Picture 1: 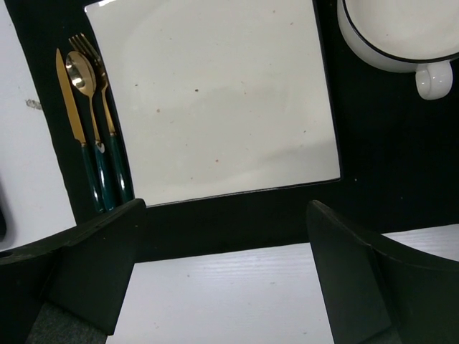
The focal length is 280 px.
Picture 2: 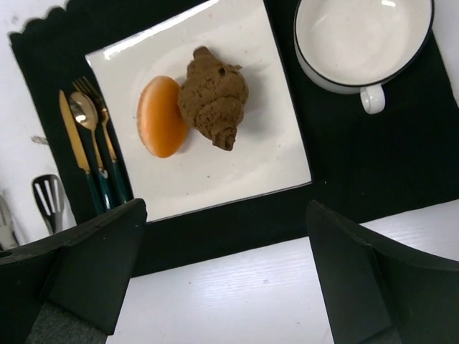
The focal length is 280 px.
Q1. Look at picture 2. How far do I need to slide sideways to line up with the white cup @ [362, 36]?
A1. 12 centimeters to the right.

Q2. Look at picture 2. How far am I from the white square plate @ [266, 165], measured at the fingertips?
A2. Approx. 16 centimeters.

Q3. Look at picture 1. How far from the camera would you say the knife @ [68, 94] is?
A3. Approx. 33 centimeters.

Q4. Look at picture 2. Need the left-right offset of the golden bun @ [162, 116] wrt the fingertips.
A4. 7 centimeters to the left.

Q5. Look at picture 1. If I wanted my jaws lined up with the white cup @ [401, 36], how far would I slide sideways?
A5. 13 centimeters to the right.

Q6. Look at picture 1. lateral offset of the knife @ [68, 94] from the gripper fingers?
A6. 19 centimeters to the left.

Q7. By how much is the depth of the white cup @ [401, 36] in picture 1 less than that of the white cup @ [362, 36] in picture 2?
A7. 5 centimeters.

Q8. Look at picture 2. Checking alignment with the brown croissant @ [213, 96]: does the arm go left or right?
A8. Left.

